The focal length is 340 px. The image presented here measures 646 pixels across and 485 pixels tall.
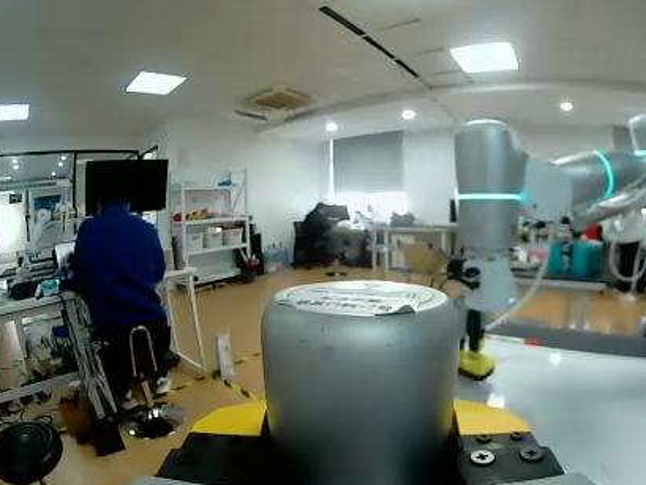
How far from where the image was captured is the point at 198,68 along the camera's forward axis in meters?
3.052

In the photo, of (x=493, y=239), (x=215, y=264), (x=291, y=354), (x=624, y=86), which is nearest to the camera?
(x=291, y=354)

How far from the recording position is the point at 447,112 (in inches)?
171.33

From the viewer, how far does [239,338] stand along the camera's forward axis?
2.777 meters

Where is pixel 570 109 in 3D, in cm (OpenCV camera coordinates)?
(321.8, -185.9, 330.2)

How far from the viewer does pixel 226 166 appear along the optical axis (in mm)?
5052

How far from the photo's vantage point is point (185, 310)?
3675 millimetres

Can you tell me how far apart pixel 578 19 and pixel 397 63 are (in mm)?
1927

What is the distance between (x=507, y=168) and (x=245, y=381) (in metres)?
2.069

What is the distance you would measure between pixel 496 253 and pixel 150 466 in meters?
1.632

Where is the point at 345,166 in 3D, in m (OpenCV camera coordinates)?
(0.370, -1.332, 5.770)

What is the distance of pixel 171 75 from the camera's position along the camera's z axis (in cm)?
303.9

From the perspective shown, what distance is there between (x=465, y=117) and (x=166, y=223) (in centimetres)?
465.8

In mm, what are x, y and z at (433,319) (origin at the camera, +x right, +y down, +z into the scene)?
(24, 17, 69)

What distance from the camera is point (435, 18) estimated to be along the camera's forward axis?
2.157 metres

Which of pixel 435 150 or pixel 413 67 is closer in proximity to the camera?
pixel 413 67

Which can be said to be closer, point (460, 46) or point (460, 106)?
point (460, 46)

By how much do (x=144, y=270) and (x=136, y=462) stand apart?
3.028 feet

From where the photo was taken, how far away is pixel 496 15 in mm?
1920

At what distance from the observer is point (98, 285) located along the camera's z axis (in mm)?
1245

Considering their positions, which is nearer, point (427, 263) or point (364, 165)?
point (427, 263)

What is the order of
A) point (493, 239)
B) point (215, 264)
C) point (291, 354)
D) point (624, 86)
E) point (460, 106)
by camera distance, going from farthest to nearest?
point (215, 264) → point (460, 106) → point (624, 86) → point (493, 239) → point (291, 354)

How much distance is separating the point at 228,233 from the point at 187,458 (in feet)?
16.691
